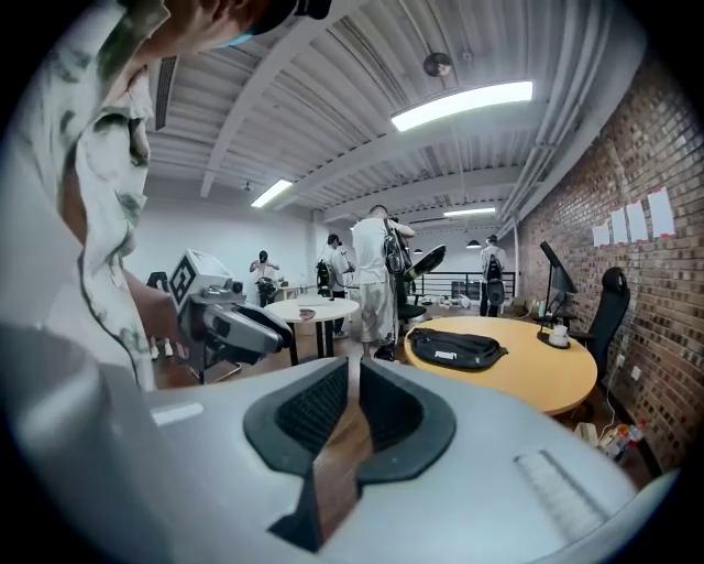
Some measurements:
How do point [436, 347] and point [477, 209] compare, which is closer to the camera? Point [436, 347].
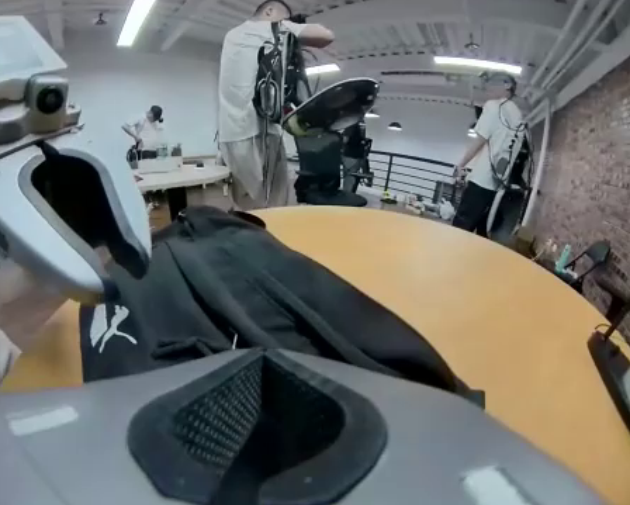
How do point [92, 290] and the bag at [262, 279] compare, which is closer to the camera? Point [92, 290].
